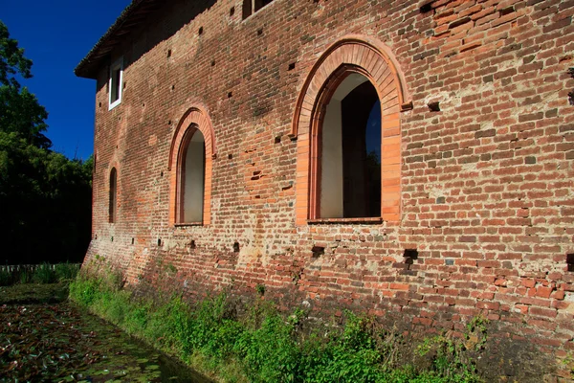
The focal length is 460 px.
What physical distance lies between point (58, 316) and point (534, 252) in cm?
1106

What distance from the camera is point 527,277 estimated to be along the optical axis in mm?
4434

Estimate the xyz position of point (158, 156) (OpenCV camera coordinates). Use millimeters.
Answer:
(-3298, -895, 11914)

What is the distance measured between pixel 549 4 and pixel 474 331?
329cm

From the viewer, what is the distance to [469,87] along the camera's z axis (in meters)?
5.08

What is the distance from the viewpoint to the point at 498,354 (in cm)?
443

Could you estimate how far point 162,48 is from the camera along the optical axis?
12.4 metres

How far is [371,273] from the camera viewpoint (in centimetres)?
584

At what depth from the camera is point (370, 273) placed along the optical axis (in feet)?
19.2

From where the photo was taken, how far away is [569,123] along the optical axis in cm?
429

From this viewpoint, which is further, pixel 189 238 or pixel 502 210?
pixel 189 238

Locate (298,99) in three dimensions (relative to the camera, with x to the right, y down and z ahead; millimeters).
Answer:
(173, -1450, 7301)

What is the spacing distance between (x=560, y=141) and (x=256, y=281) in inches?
192

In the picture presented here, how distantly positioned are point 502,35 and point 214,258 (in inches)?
244

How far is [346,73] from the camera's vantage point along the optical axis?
268 inches

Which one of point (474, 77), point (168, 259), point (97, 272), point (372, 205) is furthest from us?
point (97, 272)

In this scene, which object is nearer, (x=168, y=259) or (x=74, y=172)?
(x=168, y=259)

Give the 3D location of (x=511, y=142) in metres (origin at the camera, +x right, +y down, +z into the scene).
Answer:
(2.26, -0.50, 4.68)

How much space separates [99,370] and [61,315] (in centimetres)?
517

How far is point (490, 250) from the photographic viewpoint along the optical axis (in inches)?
186

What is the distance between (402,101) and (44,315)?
1038 centimetres

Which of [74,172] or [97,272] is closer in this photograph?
[97,272]

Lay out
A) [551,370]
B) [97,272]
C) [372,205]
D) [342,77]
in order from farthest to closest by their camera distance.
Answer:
[97,272], [372,205], [342,77], [551,370]
